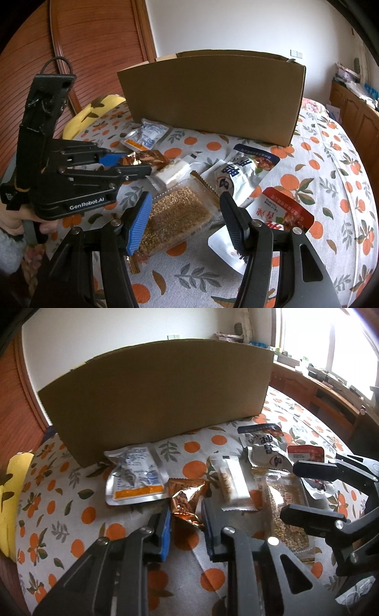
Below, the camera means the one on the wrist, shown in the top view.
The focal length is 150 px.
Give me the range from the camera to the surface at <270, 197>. 12.4 cm.
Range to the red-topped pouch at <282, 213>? 10.6 cm.
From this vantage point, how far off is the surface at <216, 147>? 20.6 cm.
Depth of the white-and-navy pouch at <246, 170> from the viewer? 14.4 cm.
